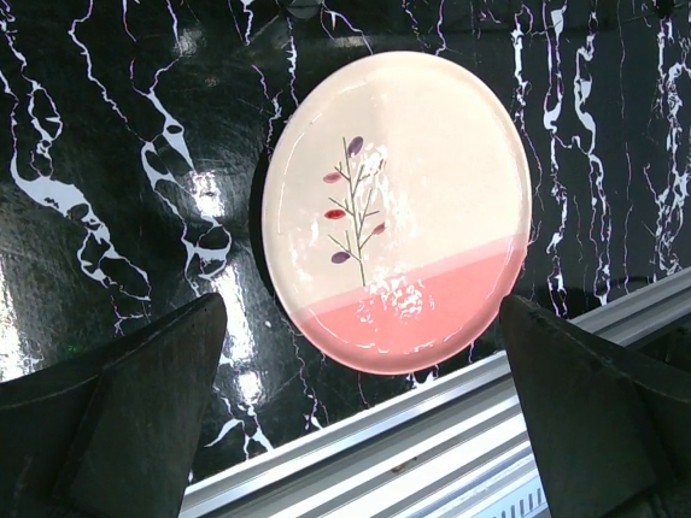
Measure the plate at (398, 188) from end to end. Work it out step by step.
True size ≈ 20.7 cm
Opposite edges: (396, 52), (396, 374)
Size in pixels = 374 − 52 = 322 px
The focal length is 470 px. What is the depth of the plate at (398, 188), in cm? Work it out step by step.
Distance from the camera = focal length × true size ÷ size in pixels = 470 × 20.7 ÷ 322 = 30.2 cm
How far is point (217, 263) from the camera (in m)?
0.263
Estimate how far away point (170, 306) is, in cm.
25.3
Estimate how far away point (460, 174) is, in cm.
32.9
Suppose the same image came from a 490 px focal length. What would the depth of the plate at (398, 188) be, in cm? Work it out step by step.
Distance from the camera = focal length × true size ÷ size in pixels = 490 × 20.7 ÷ 322 = 31.5 cm
